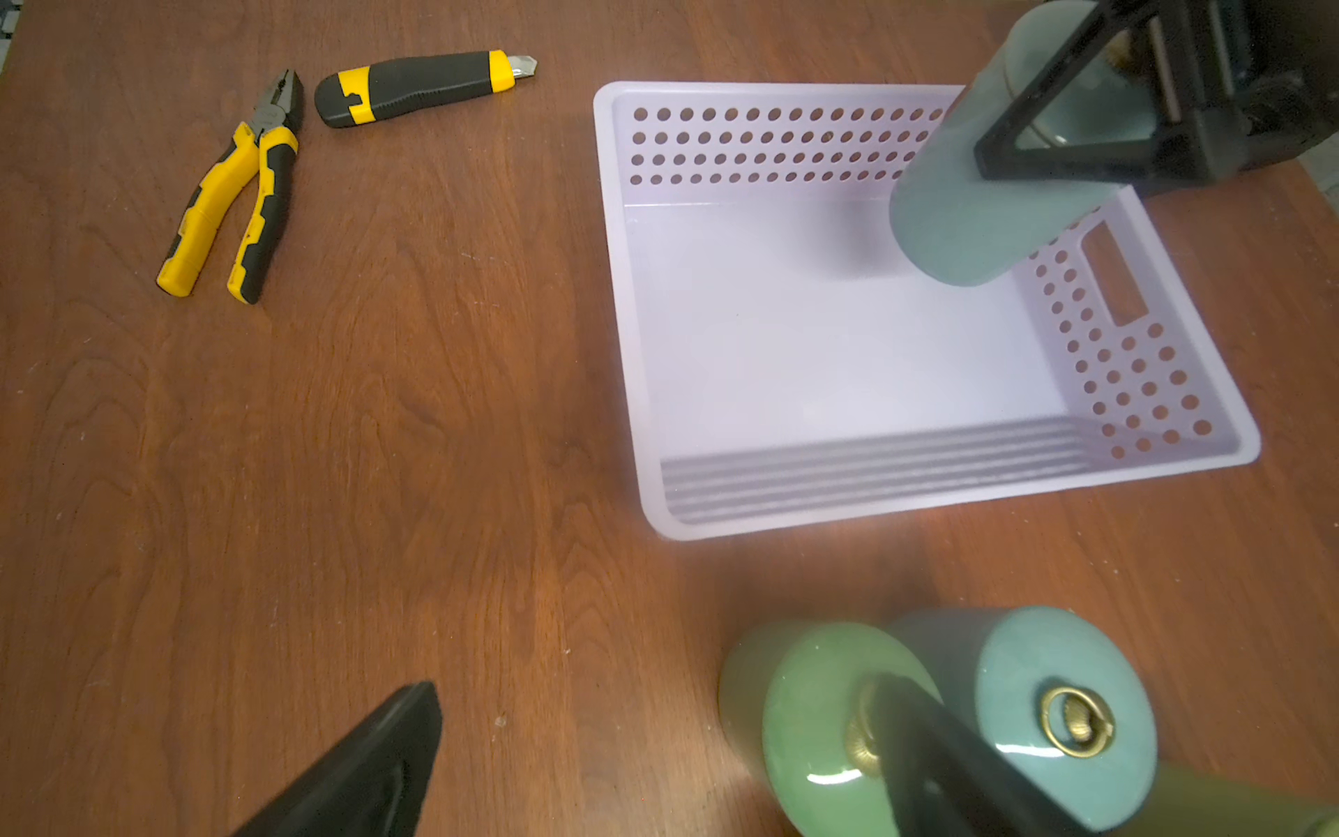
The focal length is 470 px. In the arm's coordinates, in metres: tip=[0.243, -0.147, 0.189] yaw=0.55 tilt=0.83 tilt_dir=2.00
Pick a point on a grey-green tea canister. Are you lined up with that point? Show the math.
Grey-green tea canister: at (955, 217)
Going straight down, the gripper lands at: (621, 643)
Offset right in the picture ~ 0.154 m
Offset up in the picture ~ 0.184 m
Picture right, in the arm's axes = (cos(yaw), sin(yaw)) = (cos(0.55), sin(0.55)) = (0.853, 0.523)
Picture up, in the arm's axes = (-sin(yaw), cos(yaw)) = (-0.523, 0.853)
Move = offset right * picture right + offset up * picture up = 0.154 * (0.853, 0.523) + 0.184 * (-0.523, 0.853) = (0.035, 0.237) m
Goal = tip + move = (0.243, -0.147) + (0.035, 0.237) = (0.278, 0.090) m
Distance to move = sqrt(0.035**2 + 0.237**2) = 0.240 m
Lined up (within 0.02 m)? 0.240 >= 0.02, so no
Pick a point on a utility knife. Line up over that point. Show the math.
Utility knife: at (419, 86)
Going straight down, the gripper lands at: (621, 643)
Offset right in the picture ~ -0.157 m
Offset up in the picture ~ 0.359 m
Picture right, in the arm's axes = (cos(yaw), sin(yaw)) = (cos(0.55), sin(0.55)) = (0.853, 0.523)
Picture up, in the arm's axes = (-sin(yaw), cos(yaw)) = (-0.523, 0.853)
Move = offset right * picture right + offset up * picture up = -0.157 * (0.853, 0.523) + 0.359 * (-0.523, 0.853) = (-0.322, 0.224) m
Goal = tip + move = (0.243, -0.147) + (-0.322, 0.224) = (-0.079, 0.077) m
Distance to move = sqrt((-0.322)**2 + 0.224**2) = 0.392 m
Lined up before moving (within 0.02 m)? 0.392 >= 0.02, so no
